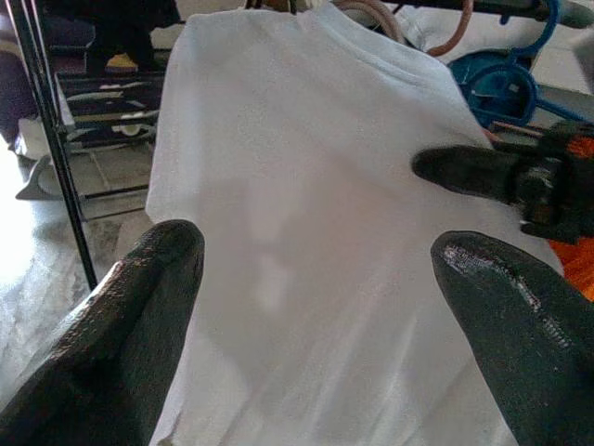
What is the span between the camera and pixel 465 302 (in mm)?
89

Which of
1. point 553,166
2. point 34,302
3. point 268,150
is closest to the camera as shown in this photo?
point 553,166

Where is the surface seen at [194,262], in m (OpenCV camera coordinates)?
(-0.026, 0.010, 0.091)

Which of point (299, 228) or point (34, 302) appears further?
point (34, 302)

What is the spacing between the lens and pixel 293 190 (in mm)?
301

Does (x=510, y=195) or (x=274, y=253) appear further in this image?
(x=274, y=253)

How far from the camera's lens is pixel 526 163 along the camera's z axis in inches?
8.51

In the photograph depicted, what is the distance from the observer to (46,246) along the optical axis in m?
1.166

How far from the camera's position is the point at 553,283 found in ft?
0.225

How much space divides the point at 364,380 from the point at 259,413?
0.353 ft

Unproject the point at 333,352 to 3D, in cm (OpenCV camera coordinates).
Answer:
(2.7, 11.4, 32.6)

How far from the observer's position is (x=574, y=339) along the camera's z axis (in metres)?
0.060

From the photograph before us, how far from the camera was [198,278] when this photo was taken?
0.099 metres

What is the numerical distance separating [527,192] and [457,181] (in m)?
0.040

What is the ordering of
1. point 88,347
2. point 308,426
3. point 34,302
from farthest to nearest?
point 34,302
point 308,426
point 88,347

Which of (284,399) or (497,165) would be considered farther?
(284,399)

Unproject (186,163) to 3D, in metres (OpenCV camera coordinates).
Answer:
(-0.091, -0.045, 0.293)

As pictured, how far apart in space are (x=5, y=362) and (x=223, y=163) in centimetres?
89.8

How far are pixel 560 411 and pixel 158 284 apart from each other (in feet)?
0.239

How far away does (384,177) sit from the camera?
0.962ft

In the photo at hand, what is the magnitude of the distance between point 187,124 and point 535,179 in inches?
9.23

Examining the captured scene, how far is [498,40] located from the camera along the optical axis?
900 mm

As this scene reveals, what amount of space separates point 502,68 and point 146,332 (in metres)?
1.080
